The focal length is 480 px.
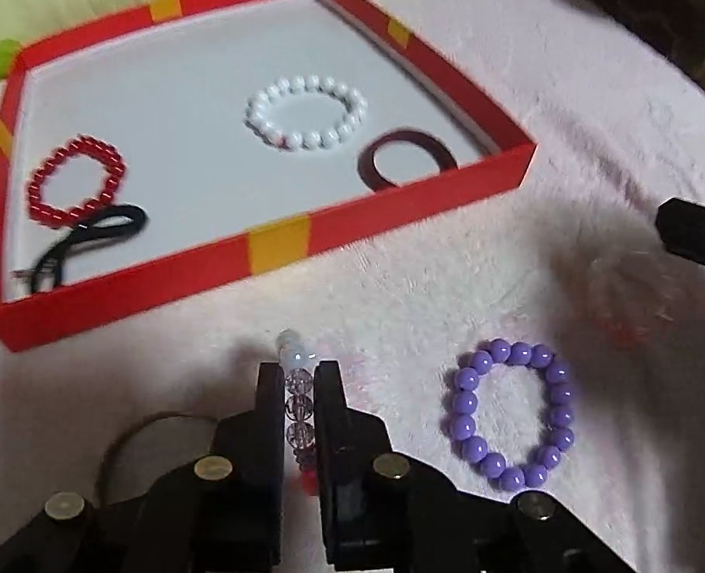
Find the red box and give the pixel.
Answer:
(276, 246)

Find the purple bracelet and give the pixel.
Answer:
(510, 423)

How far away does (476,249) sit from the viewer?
21.7 centimetres

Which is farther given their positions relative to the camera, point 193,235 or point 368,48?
point 368,48

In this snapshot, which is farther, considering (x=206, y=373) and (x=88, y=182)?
(x=88, y=182)

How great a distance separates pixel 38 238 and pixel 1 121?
10.0 centimetres

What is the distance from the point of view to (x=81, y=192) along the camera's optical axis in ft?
0.702

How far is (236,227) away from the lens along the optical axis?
209 millimetres

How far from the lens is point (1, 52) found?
0.274m

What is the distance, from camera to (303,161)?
23.5 cm

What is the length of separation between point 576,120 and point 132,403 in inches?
12.70

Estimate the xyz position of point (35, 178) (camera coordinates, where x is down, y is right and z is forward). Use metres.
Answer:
(-0.058, -0.172, 0.211)

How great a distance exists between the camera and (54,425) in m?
0.153

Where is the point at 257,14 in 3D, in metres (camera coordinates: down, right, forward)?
(-0.222, -0.072, 0.334)

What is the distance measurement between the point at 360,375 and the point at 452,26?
0.331 meters

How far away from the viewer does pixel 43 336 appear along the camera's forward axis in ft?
0.544

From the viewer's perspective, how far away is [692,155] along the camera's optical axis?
0.295m

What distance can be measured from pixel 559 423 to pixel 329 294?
0.355 feet

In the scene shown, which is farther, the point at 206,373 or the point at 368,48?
the point at 368,48
